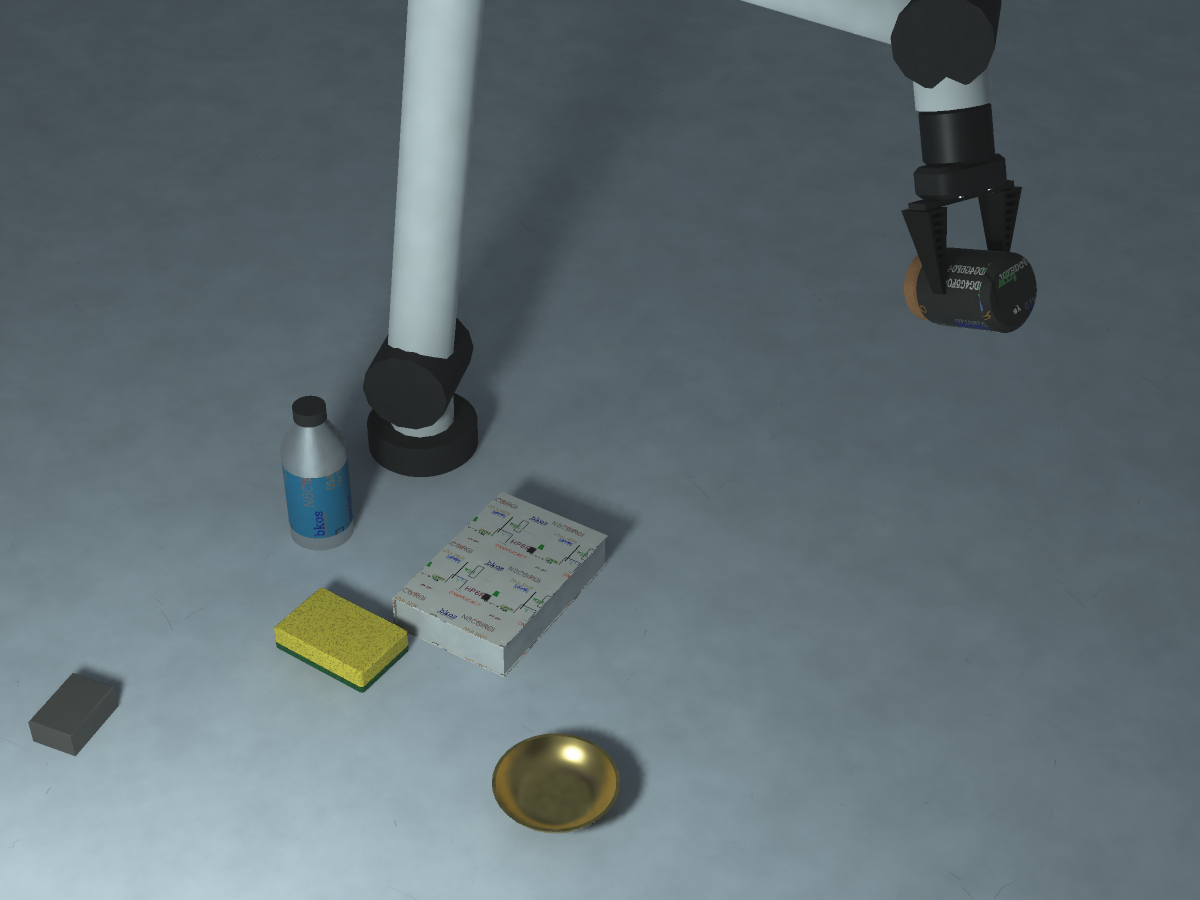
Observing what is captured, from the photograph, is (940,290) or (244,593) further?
(244,593)

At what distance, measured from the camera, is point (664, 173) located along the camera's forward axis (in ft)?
7.262

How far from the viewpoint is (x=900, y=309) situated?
1.987 m

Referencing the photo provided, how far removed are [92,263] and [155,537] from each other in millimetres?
494

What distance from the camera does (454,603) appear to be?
5.113ft

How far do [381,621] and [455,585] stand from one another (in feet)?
0.238

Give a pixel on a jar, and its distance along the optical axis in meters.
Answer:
[975,291], 1.479 meters

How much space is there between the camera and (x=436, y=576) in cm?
158.5

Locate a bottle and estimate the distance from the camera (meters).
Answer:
[316,478], 1.609 meters

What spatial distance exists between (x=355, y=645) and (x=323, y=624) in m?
0.039

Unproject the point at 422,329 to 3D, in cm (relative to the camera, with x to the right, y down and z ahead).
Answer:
(-16.4, -11.2, 165.8)

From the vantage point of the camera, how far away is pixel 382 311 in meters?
1.970

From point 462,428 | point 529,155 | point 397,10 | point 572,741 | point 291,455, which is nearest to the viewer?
point 572,741

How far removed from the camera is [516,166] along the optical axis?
87.47 inches

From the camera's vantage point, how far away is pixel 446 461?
5.706 feet

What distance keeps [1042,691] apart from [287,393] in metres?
0.814

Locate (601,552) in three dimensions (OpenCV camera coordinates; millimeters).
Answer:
(1, 94, 1636)

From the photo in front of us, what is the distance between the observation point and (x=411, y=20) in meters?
1.474

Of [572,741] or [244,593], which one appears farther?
[244,593]
